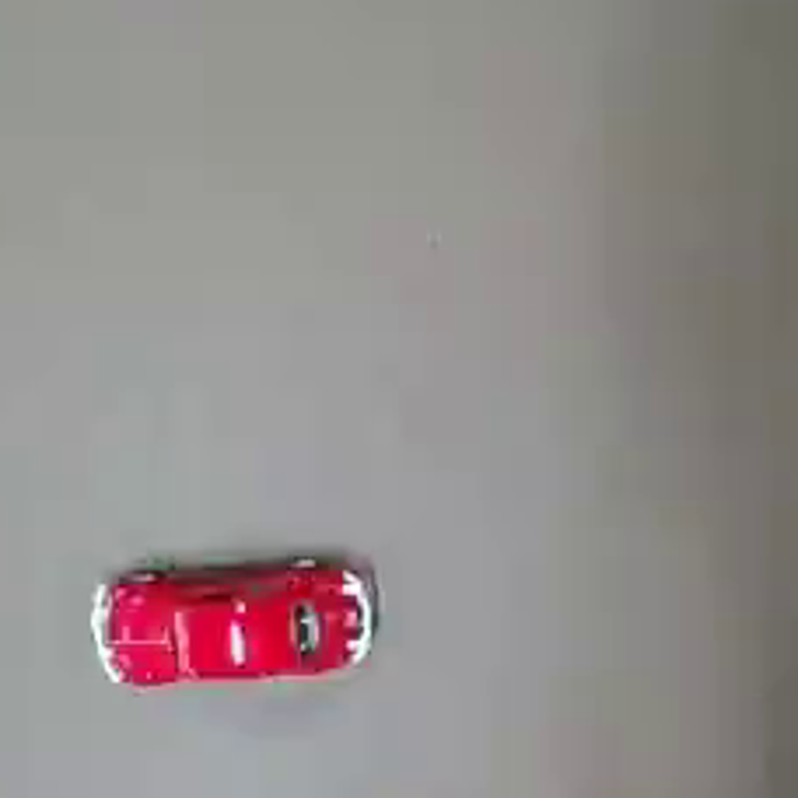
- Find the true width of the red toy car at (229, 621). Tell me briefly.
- The breadth of the red toy car at (229, 621) is about 0.045 metres.
